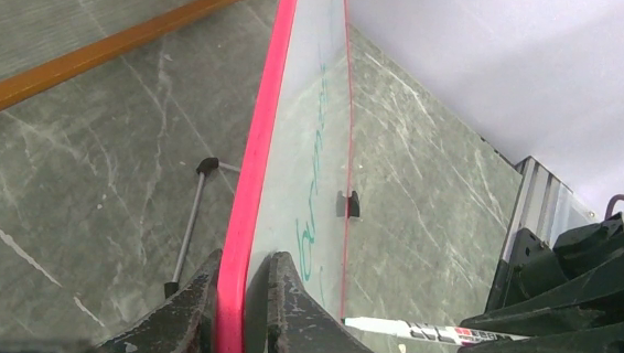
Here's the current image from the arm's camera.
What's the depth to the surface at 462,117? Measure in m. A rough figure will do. Approx. 0.83 m.
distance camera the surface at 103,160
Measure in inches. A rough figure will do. Approx. 16 in.
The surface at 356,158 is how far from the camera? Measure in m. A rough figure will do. Approx. 0.58 m.
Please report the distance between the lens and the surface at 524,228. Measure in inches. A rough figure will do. Approx. 25 in.
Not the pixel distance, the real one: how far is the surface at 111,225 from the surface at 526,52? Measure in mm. Approx. 642 mm.
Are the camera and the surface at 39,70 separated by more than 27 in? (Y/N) N.
